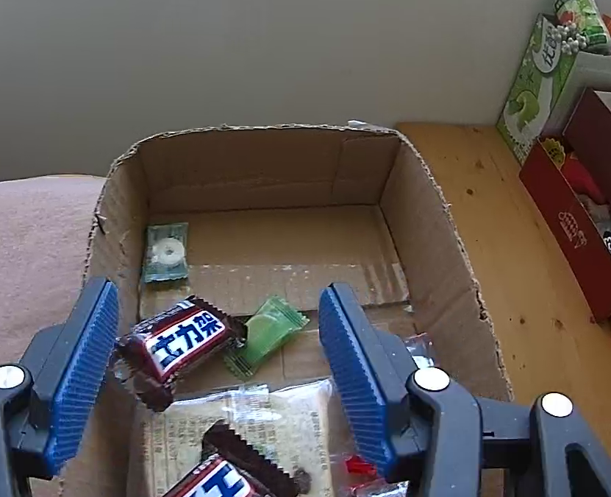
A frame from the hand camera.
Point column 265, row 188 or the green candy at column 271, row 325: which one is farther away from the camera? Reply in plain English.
Point column 265, row 188, it's more distant.
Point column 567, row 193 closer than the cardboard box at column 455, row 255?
no
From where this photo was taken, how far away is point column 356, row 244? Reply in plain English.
Roughly 0.281 meters.
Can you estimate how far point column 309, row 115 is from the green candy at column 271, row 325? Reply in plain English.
Straight line: 0.557 meters.
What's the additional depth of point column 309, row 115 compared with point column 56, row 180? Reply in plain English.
Approximately 0.432 meters.
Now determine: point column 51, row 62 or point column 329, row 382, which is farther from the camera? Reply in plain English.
Point column 51, row 62, it's more distant.
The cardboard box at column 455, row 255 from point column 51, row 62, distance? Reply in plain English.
Around 0.639 meters, point to point.
